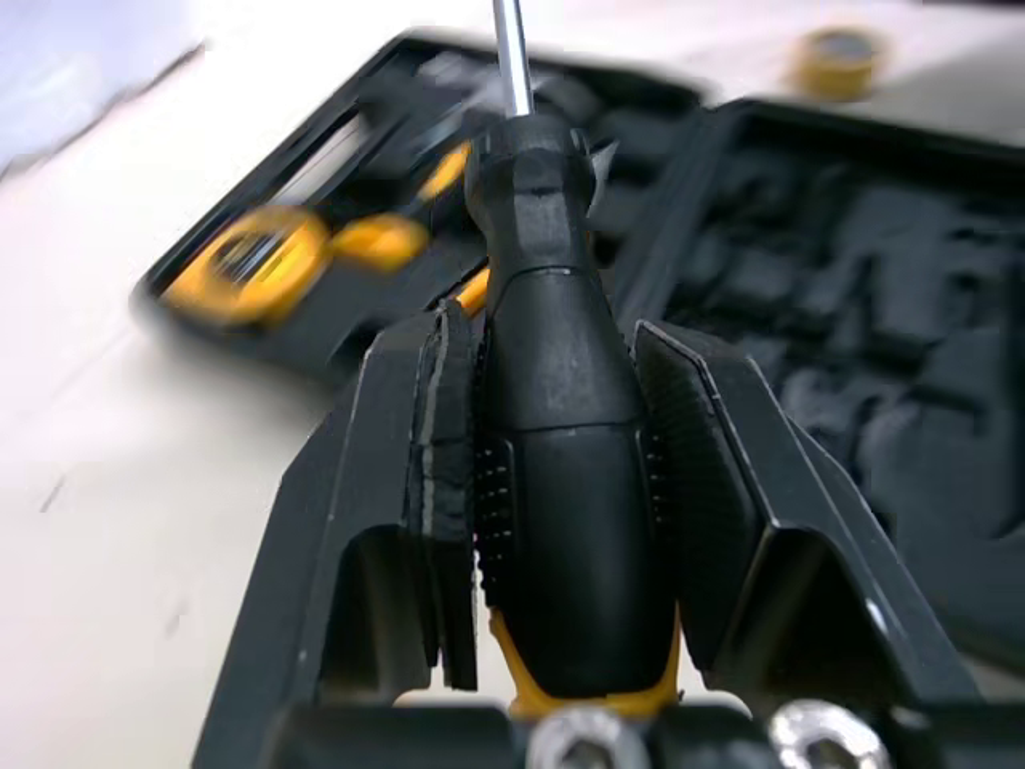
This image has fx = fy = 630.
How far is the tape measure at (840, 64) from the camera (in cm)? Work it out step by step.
Physical size ≈ 4.6 cm
Endpoints: (795, 64), (880, 64)
Size in pixels = 880 − 795 = 85 px
Distance = focal length × physical size / size in pixels = 630 × 4.6 / 85 = 34.1 cm
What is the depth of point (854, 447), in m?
0.220
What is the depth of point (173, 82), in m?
0.410
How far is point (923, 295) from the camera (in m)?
0.245
